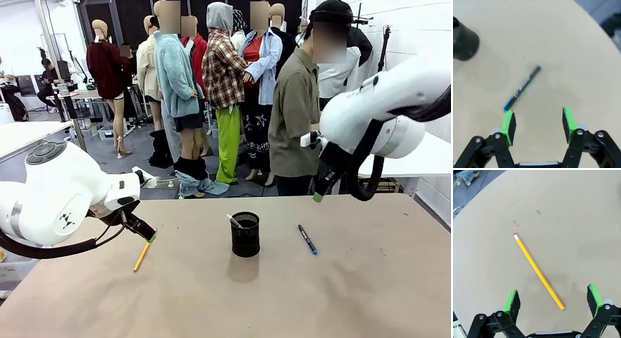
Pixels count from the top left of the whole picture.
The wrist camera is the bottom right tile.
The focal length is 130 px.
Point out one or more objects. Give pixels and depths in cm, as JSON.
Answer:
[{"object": "pencil", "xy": [537, 270], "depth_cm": 24.6}]

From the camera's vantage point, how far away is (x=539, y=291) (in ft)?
0.809

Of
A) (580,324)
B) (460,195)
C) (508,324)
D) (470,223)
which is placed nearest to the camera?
(508,324)

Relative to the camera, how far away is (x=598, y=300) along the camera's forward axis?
0.339ft

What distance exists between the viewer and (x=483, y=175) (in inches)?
55.33

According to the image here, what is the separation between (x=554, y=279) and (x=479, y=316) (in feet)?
0.562

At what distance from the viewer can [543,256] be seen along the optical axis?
25.3 cm

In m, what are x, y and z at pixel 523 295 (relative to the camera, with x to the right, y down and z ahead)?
(-0.029, 0.085, 0.254)

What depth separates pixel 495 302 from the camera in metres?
0.267

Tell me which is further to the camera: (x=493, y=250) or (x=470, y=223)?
(x=470, y=223)

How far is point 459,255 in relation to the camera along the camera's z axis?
1.013 ft

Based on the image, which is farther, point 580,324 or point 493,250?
point 493,250

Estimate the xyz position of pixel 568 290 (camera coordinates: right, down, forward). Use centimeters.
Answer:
(6.0, 7.1, 23.3)

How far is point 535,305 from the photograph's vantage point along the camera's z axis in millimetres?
245

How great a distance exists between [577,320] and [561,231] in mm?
183

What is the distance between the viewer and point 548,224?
10.15 inches

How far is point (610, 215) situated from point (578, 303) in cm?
19.4

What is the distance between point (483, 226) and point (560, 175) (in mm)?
229
